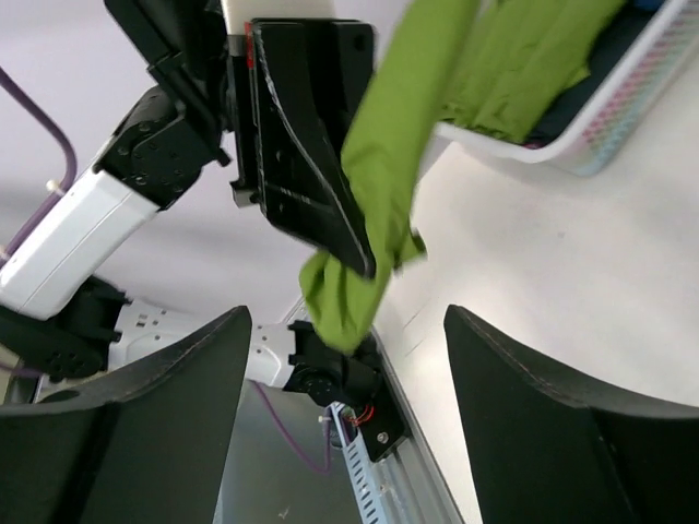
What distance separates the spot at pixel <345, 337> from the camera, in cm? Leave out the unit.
21.8
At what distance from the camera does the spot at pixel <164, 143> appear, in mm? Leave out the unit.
285
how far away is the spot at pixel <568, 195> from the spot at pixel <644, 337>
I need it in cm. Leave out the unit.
18.3
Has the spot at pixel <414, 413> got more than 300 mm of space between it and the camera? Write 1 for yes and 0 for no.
1
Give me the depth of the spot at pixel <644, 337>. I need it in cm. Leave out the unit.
35.9
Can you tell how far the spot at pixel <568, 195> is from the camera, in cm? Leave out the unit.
47.6
